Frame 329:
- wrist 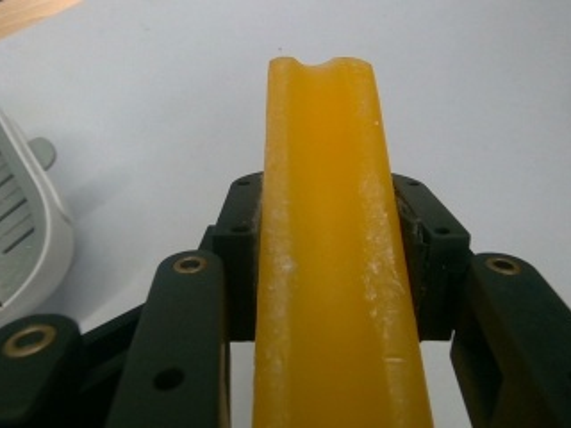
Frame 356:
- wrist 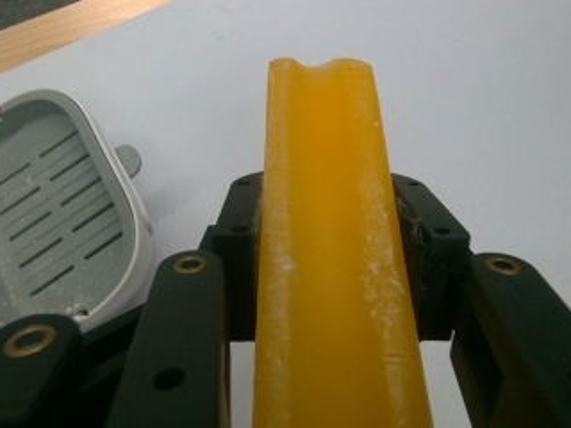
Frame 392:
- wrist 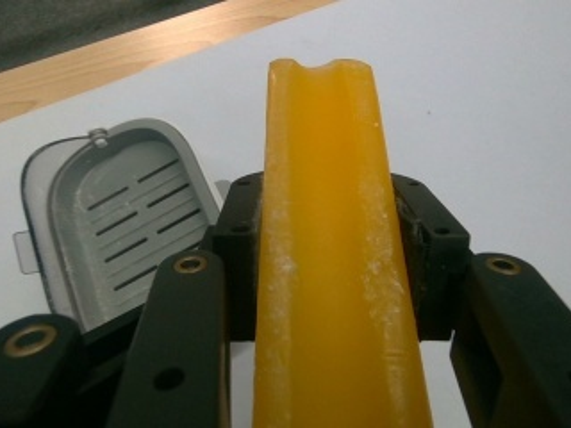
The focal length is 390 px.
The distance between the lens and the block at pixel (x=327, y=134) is 10.1cm.
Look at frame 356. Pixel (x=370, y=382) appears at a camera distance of 6.9cm.
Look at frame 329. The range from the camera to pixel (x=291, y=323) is 7.5cm.
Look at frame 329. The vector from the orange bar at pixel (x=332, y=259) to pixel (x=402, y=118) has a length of 21.1cm.
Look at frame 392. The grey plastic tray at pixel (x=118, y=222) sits 21.1cm from the camera.
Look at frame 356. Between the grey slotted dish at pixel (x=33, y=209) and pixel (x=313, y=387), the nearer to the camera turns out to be pixel (x=313, y=387).
